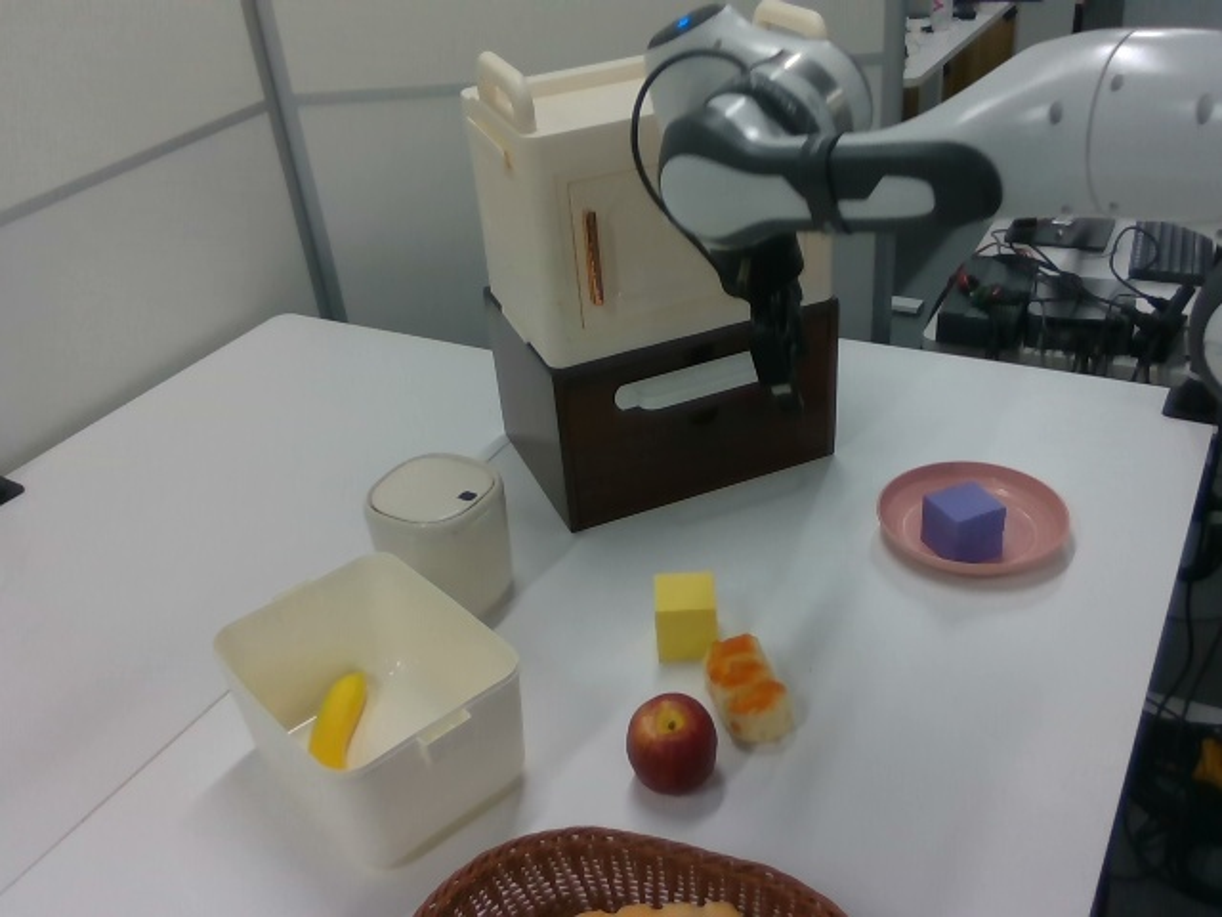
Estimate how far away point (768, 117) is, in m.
0.81
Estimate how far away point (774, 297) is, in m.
1.01
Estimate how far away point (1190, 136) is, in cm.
62.7
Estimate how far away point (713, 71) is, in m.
0.89
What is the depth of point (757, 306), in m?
1.01
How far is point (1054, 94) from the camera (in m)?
0.68
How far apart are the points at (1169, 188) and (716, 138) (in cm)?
28.8
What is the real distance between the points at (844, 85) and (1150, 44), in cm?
23.9
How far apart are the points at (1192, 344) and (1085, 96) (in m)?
0.15
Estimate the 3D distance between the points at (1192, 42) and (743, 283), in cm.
42.1
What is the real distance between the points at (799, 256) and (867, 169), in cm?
27.3
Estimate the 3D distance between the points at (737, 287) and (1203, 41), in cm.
43.3
